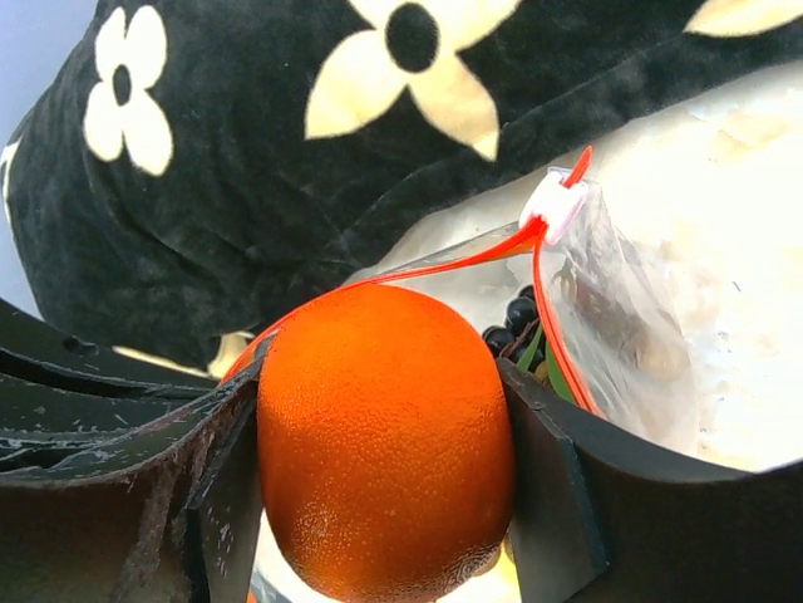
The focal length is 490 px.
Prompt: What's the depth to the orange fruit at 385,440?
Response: About 10.0 centimetres from the camera.

